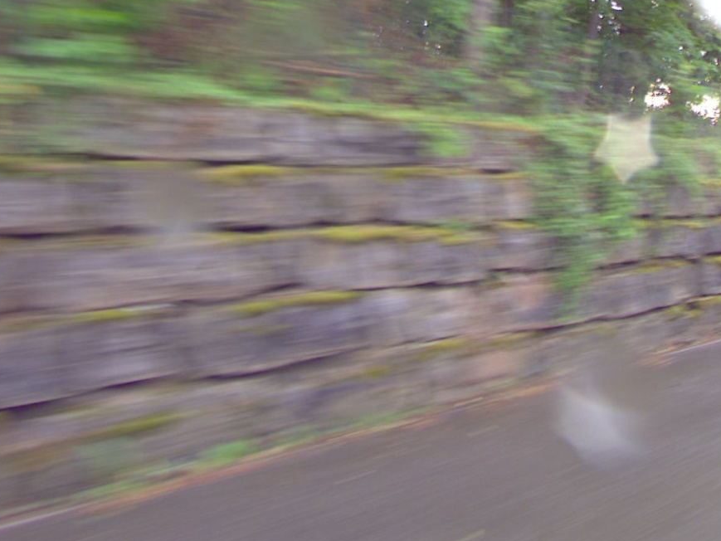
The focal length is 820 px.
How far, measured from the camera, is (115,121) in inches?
165

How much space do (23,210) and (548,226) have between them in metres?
3.76

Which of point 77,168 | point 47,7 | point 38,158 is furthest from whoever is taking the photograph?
point 47,7

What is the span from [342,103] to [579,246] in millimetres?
2257

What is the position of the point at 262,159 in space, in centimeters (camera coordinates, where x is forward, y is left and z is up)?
(479, 56, 62)

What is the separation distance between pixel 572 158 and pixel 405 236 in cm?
194

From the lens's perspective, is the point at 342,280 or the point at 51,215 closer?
the point at 51,215

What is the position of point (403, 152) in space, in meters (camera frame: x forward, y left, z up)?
(5.45, -0.30, 0.76)

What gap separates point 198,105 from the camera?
4.51 m

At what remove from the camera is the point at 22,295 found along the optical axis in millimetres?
3902

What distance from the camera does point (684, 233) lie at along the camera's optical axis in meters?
7.38

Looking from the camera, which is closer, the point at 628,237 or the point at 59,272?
the point at 59,272

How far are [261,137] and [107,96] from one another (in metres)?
0.91

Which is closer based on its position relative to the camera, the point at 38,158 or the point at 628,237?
the point at 38,158

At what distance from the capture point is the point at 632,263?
6.96 metres

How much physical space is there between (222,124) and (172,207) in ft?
1.84

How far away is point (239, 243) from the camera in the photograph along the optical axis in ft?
14.7

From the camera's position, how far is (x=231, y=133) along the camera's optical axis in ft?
15.1

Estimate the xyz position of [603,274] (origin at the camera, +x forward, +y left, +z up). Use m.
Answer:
(6.64, -1.98, -0.03)

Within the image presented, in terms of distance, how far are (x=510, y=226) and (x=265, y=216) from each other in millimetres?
1976

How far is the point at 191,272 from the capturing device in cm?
433

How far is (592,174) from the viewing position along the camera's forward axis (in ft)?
21.2

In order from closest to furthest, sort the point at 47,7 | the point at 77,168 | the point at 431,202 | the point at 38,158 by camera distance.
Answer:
the point at 38,158, the point at 77,168, the point at 47,7, the point at 431,202
